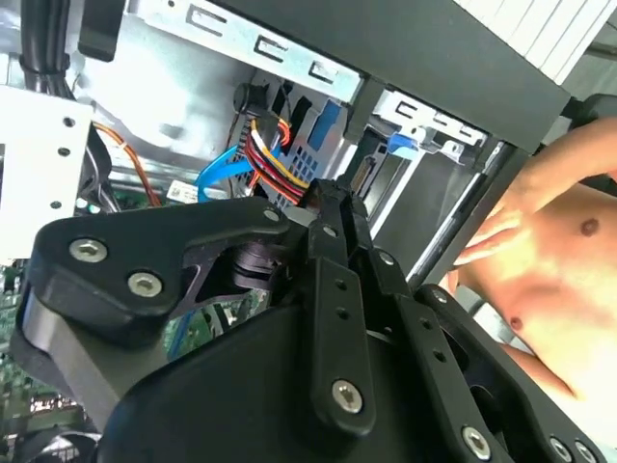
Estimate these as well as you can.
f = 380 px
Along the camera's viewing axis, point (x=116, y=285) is 6.6 cm out.
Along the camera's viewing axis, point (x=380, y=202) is 21.8 cm out.
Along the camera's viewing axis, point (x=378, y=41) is 13.8 cm out.
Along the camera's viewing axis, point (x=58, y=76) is 13.0 cm out.
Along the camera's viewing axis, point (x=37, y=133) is 11.5 cm out.
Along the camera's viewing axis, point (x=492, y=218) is 47.8 cm out.
